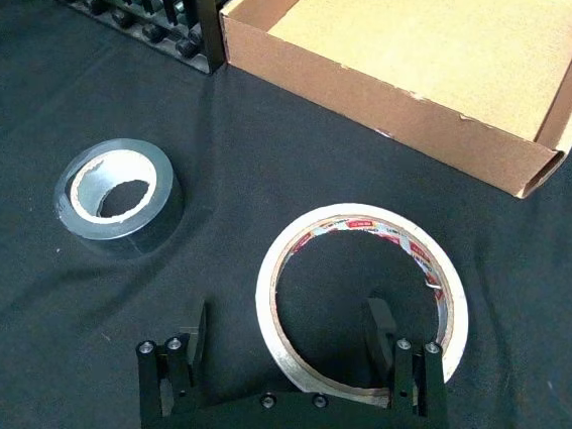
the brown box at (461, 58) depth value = 26.3cm.
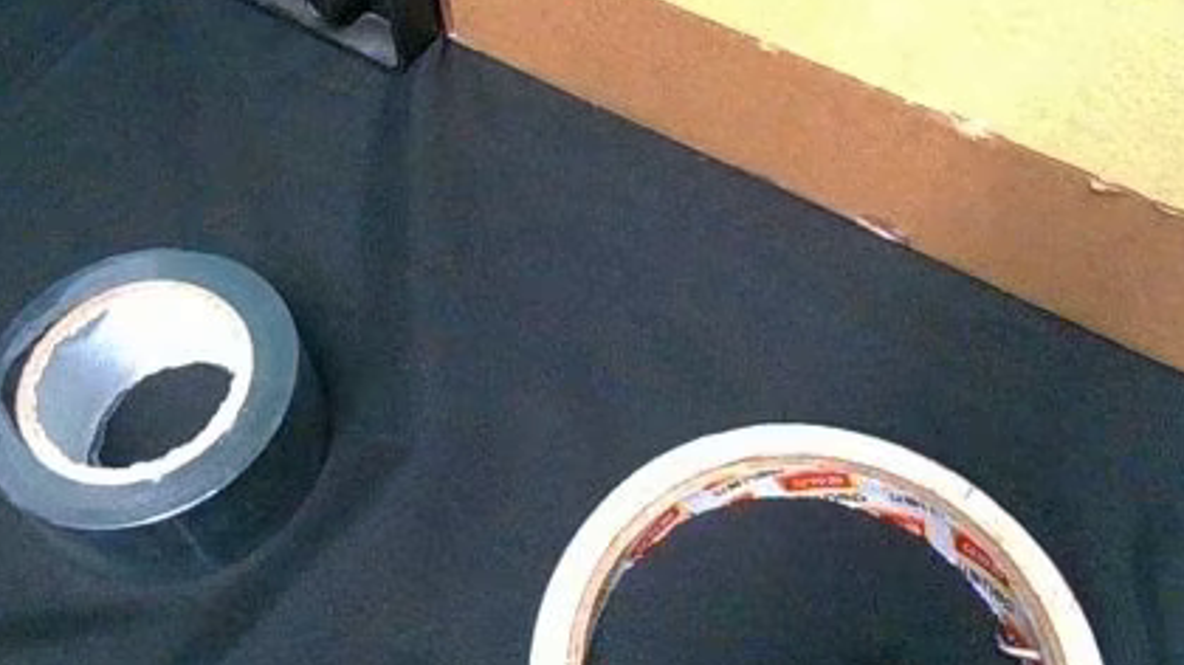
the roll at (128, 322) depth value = 21.3cm.
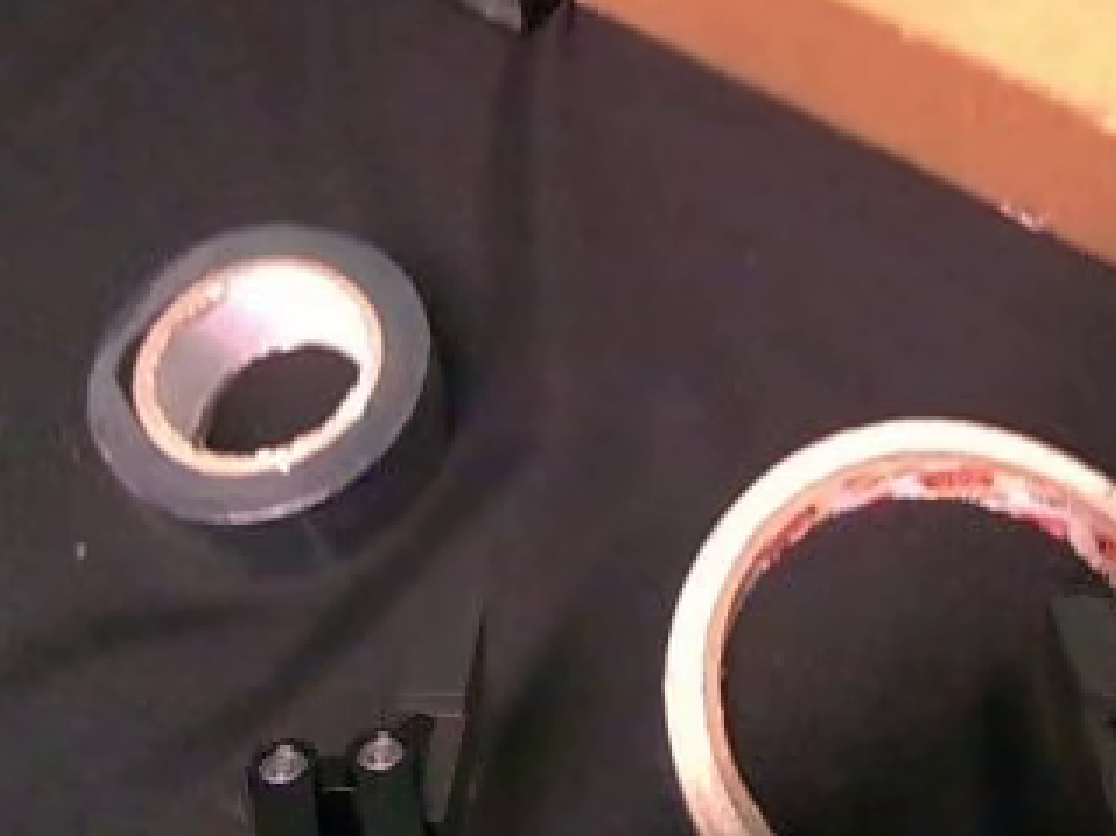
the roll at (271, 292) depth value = 25.3cm.
